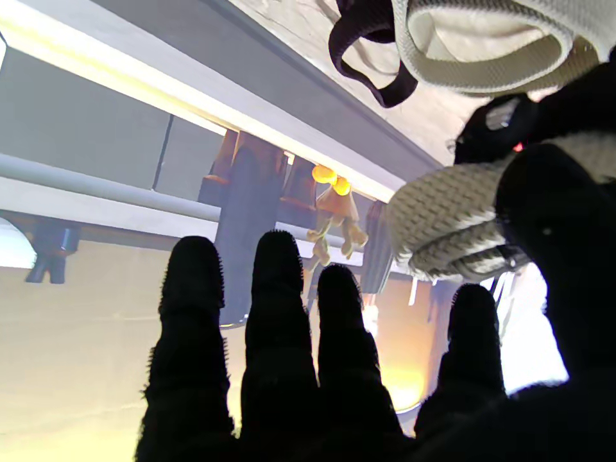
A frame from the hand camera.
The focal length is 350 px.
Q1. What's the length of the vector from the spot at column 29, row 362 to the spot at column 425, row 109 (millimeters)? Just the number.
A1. 567

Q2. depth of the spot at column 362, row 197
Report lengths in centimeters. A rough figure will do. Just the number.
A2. 65

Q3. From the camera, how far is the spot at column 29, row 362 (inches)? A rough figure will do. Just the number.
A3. 13

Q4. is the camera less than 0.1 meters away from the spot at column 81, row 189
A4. Nope

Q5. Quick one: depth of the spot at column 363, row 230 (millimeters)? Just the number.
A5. 668

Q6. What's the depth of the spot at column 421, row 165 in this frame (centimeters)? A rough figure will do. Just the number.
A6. 77

